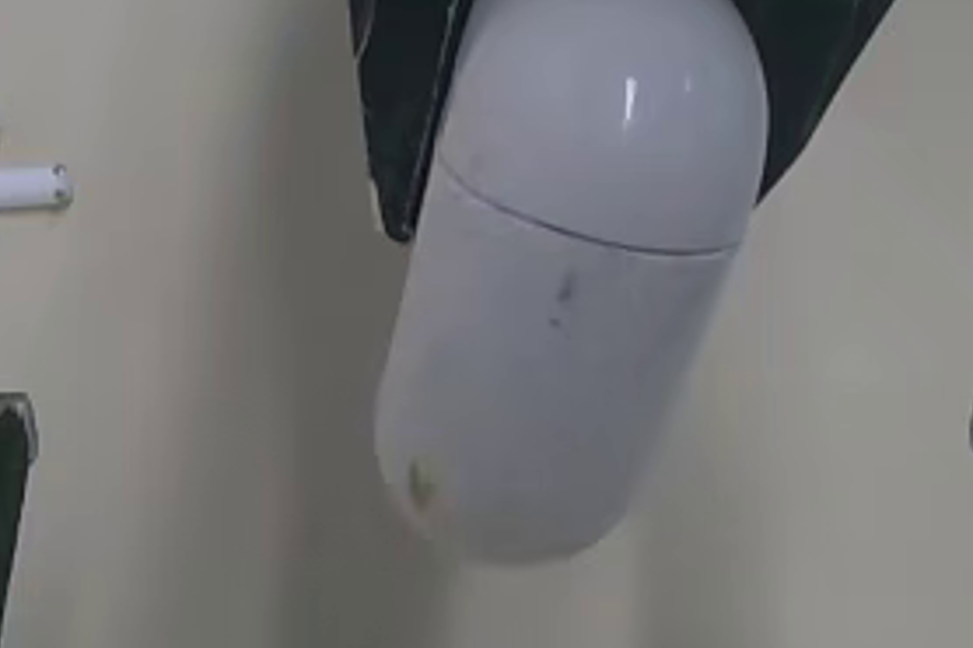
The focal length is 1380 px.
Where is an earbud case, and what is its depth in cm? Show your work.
Pixel: (558, 278)
Opposite edges: (424, 199), (727, 275)
Span in the image = √((727 - 424)² + (275 - 199)²) = 312 px
Physical span ≈ 2.0 cm
Distance = focal length × physical span / span in the image = 1380 × 2.0 / 312 = 8.8 cm
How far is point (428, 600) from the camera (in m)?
0.180
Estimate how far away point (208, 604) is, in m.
0.180
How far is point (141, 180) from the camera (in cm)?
22.5
